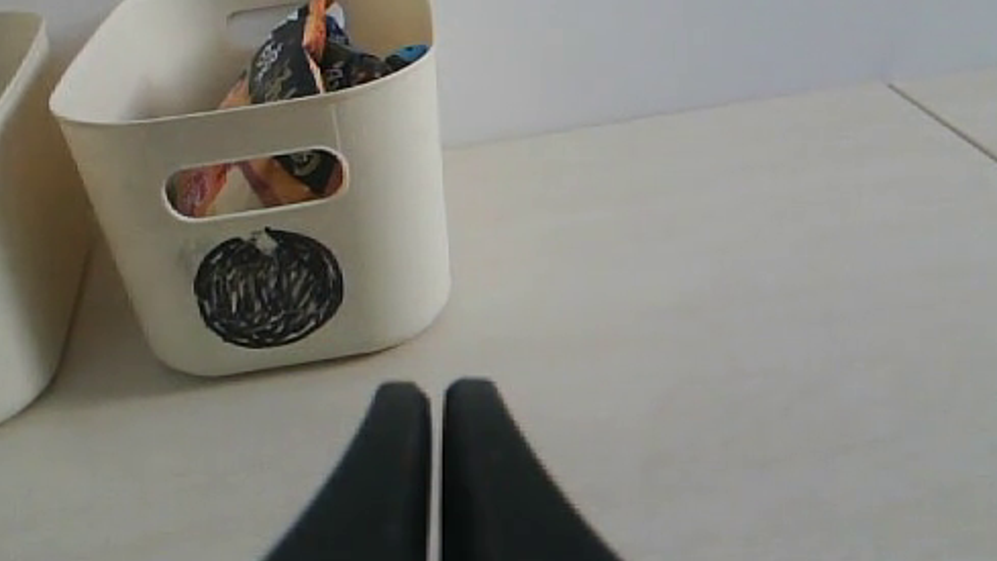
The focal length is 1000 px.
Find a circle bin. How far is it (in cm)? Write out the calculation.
Pixel: (368, 207)
Edges: (90, 197), (440, 139)
Size in the image = √((440 − 90)² + (197 − 139)²) = 355 px
Real size ≈ 15.9 cm
Distance = focal length × real size ÷ size in the image = 1000 × 15.9 ÷ 355 = 44.8 cm
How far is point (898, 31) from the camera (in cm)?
67.2
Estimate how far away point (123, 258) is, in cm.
46.5
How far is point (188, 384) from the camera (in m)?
0.489
